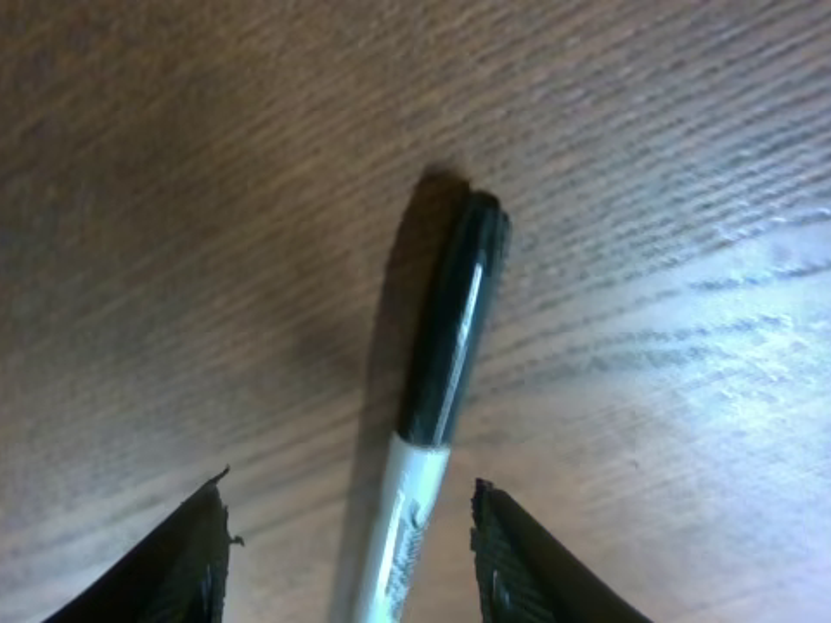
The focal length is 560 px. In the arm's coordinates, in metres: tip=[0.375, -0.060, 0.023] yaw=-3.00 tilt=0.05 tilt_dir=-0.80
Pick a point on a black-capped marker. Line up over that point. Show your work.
Black-capped marker: at (449, 329)
Going straight down, the gripper lands at: (358, 407)
Offset right in the picture ≈ 0.018 m
Offset up in the picture ≈ 0.023 m
Picture right, in the arm's axes = (cos(yaw), sin(yaw)) = (cos(-3.00), sin(-3.00)) = (-0.990, -0.141)
Picture up, in the arm's axes = (-sin(yaw), cos(yaw)) = (0.141, -0.990)
Move = offset right * picture right + offset up * picture up = 0.018 * (-0.990, -0.141) + 0.023 * (0.141, -0.990) = (-0.015, -0.025) m
Target = tip + move = (0.375, -0.060) + (-0.015, -0.025) = (0.360, -0.085) m
Distance to move = sqrt((-0.015)^2 + (-0.025)^2) = 0.029 m
Lined up before moving (within 0.02 m)? 0.029 >= 0.02, so no
